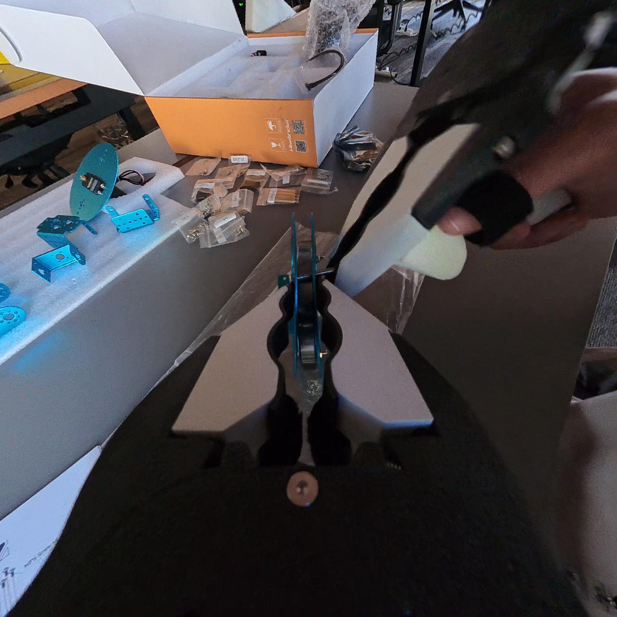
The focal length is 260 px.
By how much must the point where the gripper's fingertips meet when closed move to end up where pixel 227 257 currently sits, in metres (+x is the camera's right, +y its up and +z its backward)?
(-0.098, 0.047, -0.160)

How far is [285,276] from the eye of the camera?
0.164 metres

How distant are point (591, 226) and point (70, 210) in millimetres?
678

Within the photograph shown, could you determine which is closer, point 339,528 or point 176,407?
point 339,528

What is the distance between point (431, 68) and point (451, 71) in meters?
3.415

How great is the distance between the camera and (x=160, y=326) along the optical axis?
26.8 cm

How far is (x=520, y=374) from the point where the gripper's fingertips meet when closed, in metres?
0.192

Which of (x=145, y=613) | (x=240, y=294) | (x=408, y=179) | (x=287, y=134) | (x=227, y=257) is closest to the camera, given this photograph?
(x=145, y=613)

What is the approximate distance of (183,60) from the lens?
0.484 m

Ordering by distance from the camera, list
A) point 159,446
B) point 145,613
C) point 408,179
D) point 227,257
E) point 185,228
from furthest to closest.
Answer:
point 185,228 → point 227,257 → point 408,179 → point 159,446 → point 145,613

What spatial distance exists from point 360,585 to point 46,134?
4.458ft

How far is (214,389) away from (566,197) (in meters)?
0.189

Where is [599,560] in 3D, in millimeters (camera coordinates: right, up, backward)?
(168, -145, -149)

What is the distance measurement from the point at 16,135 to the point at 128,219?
947 mm

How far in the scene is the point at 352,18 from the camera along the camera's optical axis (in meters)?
0.440

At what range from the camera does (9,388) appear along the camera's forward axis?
0.809 ft

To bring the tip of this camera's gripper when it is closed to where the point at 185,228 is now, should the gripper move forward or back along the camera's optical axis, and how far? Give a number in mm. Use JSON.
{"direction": "forward", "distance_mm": 192}

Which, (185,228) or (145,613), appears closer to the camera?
(145,613)

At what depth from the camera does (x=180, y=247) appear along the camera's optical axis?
1.086 feet

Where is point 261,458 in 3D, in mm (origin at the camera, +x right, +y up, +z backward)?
(-35, -112, -193)

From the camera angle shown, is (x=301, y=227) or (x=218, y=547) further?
(x=301, y=227)

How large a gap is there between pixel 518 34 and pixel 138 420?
0.614ft

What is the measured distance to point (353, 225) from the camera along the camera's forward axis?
15.1cm

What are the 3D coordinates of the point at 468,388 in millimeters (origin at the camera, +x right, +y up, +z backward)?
(128, -64, -207)

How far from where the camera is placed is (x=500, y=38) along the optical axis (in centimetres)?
10.8

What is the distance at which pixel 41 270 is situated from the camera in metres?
0.310

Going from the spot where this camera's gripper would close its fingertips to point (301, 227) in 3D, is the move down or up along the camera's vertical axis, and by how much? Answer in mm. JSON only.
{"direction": "up", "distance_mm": 88}
